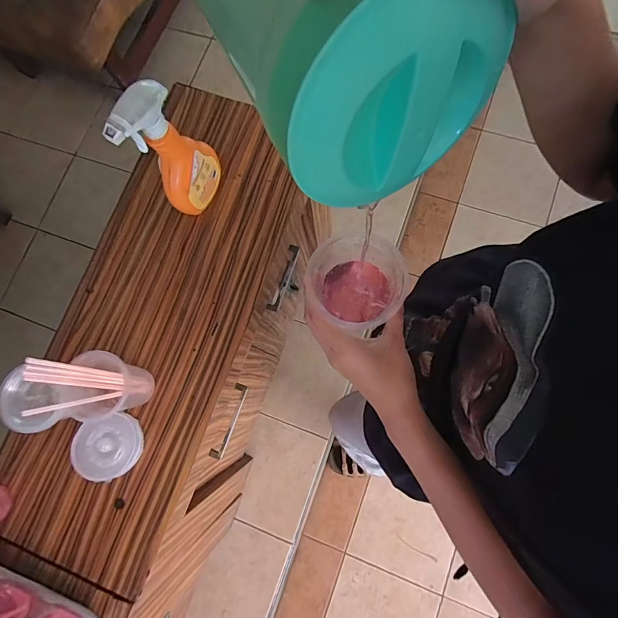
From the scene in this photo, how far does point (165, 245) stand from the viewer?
64.8 cm

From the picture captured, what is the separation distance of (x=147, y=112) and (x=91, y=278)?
31.9 cm

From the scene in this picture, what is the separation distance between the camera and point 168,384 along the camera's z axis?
0.61m

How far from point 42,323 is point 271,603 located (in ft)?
3.55

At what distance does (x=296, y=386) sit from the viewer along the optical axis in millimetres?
1166

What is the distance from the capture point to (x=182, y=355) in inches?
24.39

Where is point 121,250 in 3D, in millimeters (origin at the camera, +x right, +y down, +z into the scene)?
(-317, -99, 661)

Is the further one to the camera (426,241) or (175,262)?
(426,241)

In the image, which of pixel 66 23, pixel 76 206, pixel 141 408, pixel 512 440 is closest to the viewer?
pixel 512 440

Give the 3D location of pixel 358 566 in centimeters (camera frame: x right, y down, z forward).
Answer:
(14.4, 75.0, 114.0)

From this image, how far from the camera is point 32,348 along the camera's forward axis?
1.24 m

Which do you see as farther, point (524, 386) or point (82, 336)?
point (82, 336)

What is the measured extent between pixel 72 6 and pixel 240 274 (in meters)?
0.96

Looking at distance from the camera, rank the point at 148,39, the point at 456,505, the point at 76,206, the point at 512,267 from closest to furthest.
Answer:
the point at 512,267 < the point at 456,505 < the point at 148,39 < the point at 76,206

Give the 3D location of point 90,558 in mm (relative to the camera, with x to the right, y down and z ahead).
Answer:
(-322, 368, 576)

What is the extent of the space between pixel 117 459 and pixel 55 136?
125.5 cm

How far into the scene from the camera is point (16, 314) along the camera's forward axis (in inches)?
50.08

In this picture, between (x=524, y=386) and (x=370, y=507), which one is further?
(x=370, y=507)

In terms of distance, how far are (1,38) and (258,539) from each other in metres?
1.55

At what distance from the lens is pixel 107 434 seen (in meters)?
0.58

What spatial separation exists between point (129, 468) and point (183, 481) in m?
0.08

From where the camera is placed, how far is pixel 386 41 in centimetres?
14.9

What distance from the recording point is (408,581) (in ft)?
3.65
